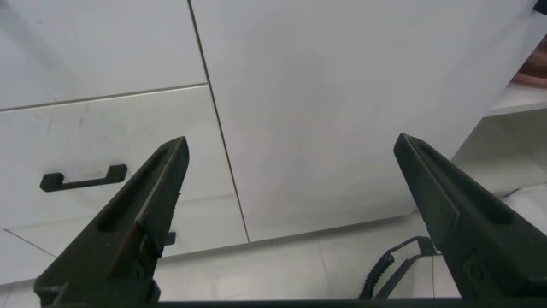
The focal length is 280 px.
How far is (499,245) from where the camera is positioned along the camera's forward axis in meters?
0.071

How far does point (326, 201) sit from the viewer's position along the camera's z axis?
0.569m

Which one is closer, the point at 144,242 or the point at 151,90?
the point at 144,242

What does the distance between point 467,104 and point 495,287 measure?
433 mm

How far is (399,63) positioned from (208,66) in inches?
8.70

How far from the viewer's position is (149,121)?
0.323 meters

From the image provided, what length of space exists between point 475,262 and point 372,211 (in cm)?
61.7

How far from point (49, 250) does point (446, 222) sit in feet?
2.135

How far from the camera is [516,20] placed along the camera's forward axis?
1.021ft

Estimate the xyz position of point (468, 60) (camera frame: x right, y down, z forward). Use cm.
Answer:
(24.9, -12.3, 34.5)

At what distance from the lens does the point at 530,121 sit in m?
0.713

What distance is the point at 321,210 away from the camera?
1.947 ft

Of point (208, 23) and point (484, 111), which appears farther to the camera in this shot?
point (484, 111)

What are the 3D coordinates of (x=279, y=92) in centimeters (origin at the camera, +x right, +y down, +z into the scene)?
(1.1, -7.7, 32.6)

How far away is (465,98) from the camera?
0.403 metres

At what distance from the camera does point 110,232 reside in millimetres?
78

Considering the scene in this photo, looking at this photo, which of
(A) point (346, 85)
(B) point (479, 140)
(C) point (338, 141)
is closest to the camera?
(A) point (346, 85)

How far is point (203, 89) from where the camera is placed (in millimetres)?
303

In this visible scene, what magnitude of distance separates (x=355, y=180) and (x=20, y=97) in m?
0.490

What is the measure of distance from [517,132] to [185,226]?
88.9 centimetres

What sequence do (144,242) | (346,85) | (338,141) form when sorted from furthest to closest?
1. (338,141)
2. (346,85)
3. (144,242)

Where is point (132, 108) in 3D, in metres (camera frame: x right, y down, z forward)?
(-0.150, -0.055, 0.305)

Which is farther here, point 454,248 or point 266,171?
point 266,171
